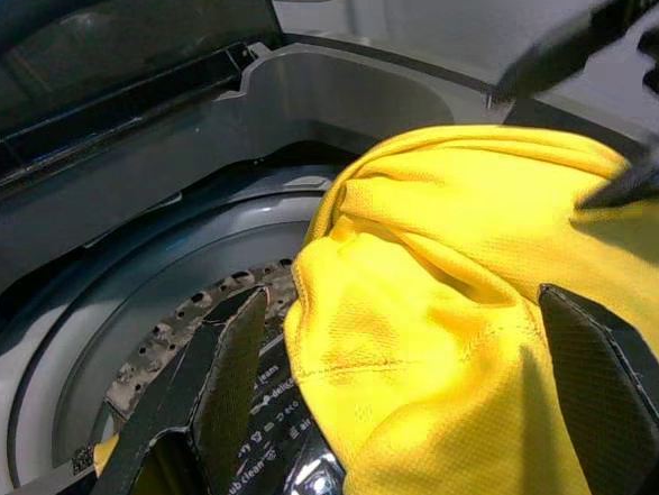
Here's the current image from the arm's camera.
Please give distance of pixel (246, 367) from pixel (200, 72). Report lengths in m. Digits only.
0.366
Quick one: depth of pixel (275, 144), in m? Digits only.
0.443
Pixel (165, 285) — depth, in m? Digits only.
0.485
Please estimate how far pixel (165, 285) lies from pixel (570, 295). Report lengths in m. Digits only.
0.449
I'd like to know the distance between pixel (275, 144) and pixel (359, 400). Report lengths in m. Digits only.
0.345
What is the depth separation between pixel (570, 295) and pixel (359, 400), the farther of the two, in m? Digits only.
0.038
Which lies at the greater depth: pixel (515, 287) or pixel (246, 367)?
pixel (515, 287)
